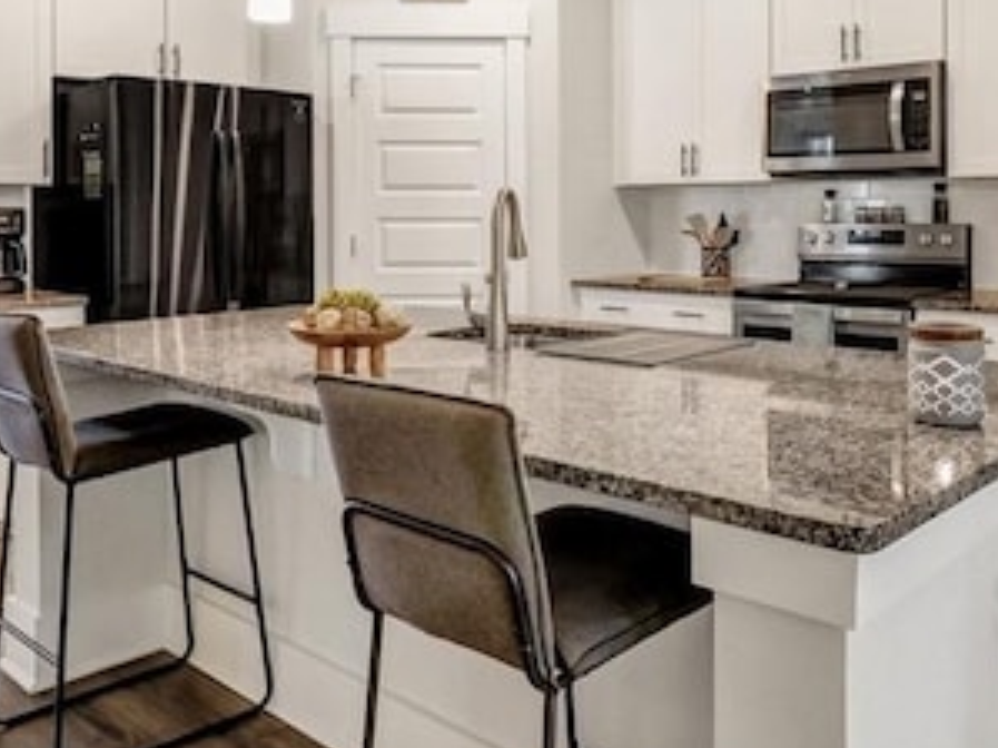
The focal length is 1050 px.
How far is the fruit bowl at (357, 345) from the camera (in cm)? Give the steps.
Endpoints: (290, 327), (410, 330)
True size ≈ 22.7 cm
Size in pixels = √((410 − 290)² + (330 − 327)²) = 120 px
Distance from the camera = focal length × true size / size in pixels = 1050 × 22.7 / 120 = 198.6 cm
